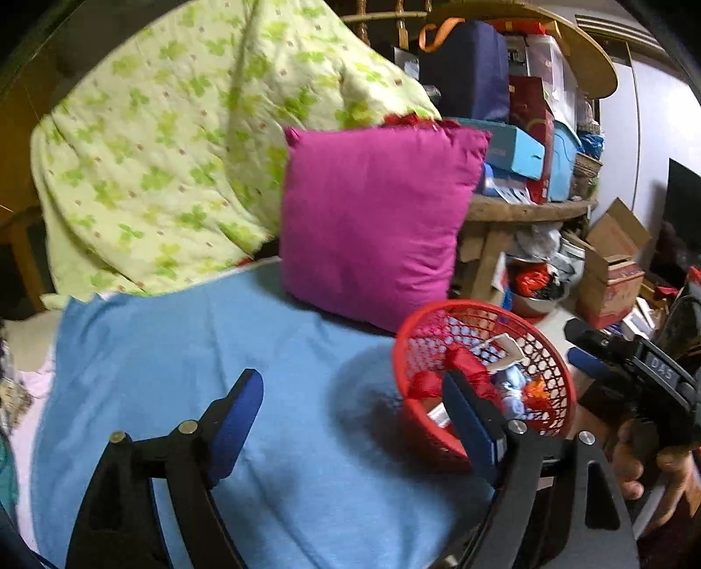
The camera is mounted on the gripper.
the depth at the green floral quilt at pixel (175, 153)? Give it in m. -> The distance between the camera and the green floral quilt at pixel (175, 153) comes out to 0.702 m.
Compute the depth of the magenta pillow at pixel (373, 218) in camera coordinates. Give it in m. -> The picture puts the magenta pillow at pixel (373, 218) at a depth of 0.390 m.
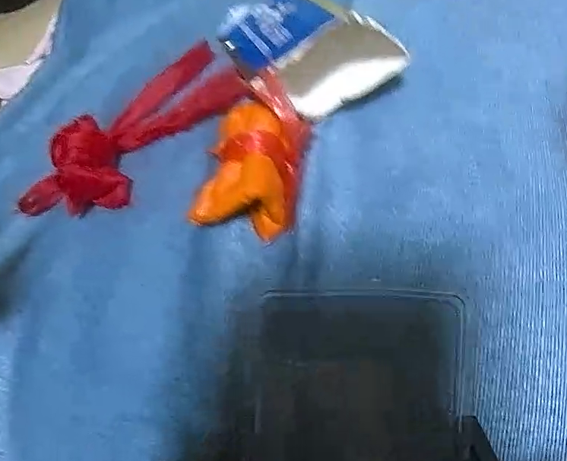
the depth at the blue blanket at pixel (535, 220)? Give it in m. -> The distance between the camera and the blue blanket at pixel (535, 220) comes out to 0.158 m.
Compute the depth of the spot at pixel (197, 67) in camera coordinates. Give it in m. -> The picture puts the spot at pixel (197, 67) at a depth of 0.329 m.
